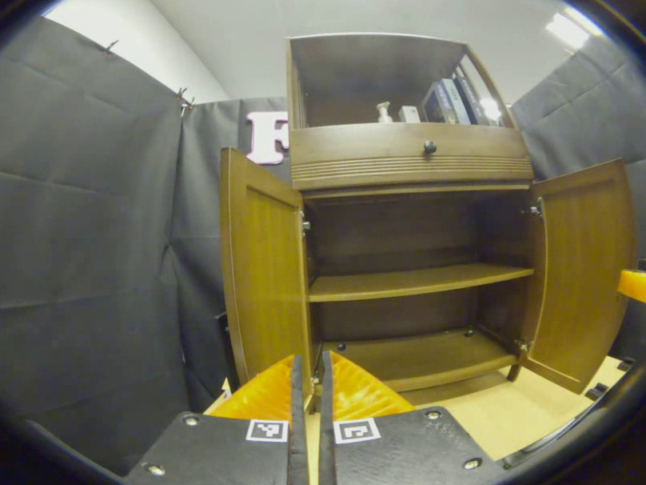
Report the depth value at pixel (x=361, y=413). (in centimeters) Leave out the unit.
7

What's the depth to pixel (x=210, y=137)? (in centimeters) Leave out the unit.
49

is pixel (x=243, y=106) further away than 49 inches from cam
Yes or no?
no

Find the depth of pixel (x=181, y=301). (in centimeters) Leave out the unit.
42

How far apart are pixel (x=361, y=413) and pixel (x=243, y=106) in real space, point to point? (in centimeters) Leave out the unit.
65

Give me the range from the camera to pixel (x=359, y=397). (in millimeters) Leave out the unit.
81

